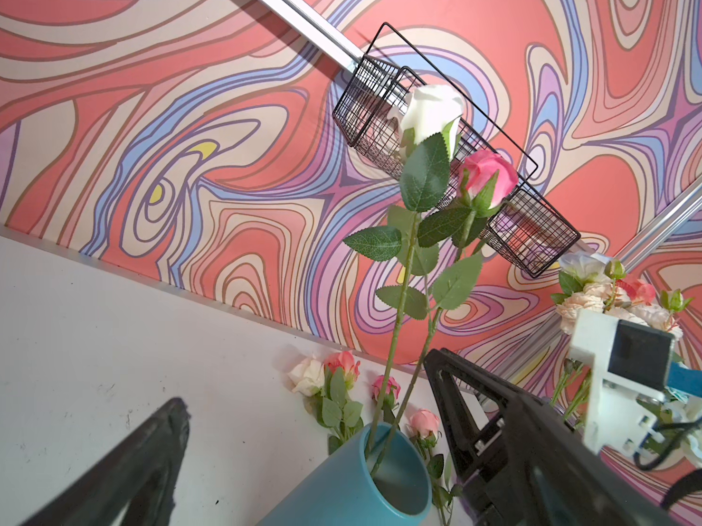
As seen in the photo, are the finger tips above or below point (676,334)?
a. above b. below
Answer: b
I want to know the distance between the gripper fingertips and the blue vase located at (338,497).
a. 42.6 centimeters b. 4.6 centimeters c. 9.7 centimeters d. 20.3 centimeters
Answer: d
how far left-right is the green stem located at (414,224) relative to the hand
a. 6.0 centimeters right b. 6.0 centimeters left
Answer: a
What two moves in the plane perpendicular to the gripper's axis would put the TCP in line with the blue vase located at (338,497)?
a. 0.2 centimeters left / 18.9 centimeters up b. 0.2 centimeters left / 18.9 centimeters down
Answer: b
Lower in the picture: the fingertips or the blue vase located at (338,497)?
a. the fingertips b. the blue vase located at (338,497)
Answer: b
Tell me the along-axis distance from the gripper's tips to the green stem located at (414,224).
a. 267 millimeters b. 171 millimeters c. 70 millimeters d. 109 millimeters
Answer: b
